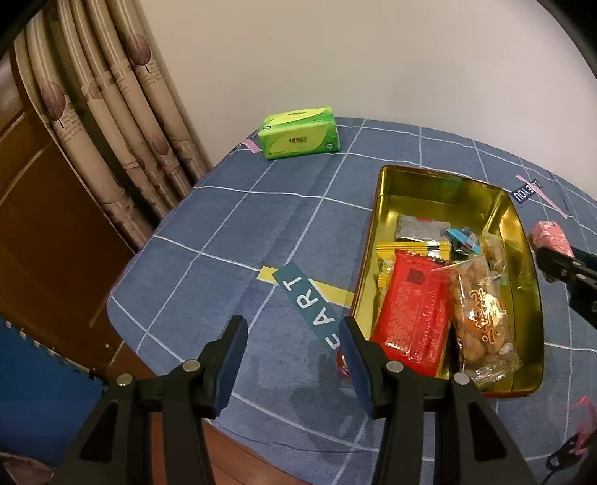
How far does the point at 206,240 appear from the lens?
307mm

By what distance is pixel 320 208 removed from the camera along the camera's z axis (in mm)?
300

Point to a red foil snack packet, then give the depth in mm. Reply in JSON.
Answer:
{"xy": [411, 311], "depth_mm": 152}

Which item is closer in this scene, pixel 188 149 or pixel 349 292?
pixel 349 292

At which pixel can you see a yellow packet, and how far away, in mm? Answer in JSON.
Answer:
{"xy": [415, 247], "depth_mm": 200}

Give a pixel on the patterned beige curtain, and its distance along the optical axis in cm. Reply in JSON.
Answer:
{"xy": [117, 120], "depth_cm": 48.9}

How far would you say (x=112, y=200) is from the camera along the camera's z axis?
548mm

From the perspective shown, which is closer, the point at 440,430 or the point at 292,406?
the point at 440,430

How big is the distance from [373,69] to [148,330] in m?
0.607

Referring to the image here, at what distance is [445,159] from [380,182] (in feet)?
0.675

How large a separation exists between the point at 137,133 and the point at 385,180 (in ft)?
2.465

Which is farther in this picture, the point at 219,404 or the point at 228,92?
the point at 228,92

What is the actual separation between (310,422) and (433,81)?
0.582m

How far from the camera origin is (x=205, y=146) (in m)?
0.792

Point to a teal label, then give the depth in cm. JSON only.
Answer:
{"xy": [310, 304], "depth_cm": 21.7}

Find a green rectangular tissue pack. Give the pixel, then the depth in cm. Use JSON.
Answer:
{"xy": [299, 132], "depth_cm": 36.7}

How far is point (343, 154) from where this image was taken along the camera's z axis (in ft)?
1.251

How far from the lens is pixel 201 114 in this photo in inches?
26.53

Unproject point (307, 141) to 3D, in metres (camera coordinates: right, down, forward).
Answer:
(0.015, -0.175, 0.380)

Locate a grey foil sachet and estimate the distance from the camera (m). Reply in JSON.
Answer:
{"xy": [420, 227], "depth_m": 0.219}

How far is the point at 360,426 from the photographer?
0.450ft

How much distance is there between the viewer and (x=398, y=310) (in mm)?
155

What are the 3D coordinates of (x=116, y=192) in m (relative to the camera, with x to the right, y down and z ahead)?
(-0.560, -0.165, 0.555)
